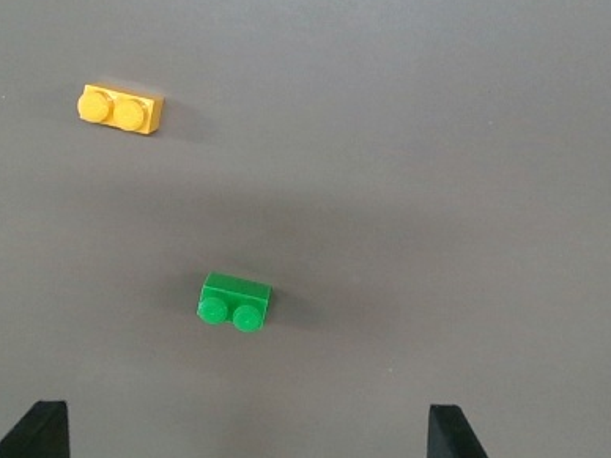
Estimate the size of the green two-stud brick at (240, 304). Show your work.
Real size: about 6.3 cm
Opposite edges: (200, 295), (266, 311)
Size in the image = sqrt((266 - 200)^2 + (311 - 295)^2) = 68 px
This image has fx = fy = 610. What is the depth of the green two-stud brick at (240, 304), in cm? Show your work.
Depth = focal length * real size / size in the image = 610 * 6.3 / 68 = 56.5 cm
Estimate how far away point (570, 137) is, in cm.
56.6
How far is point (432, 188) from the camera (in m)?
0.58
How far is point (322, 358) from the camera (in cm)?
61.9
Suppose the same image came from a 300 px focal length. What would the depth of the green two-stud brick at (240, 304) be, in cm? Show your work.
Depth = focal length * real size / size in the image = 300 * 6.3 / 68 = 27.8 cm
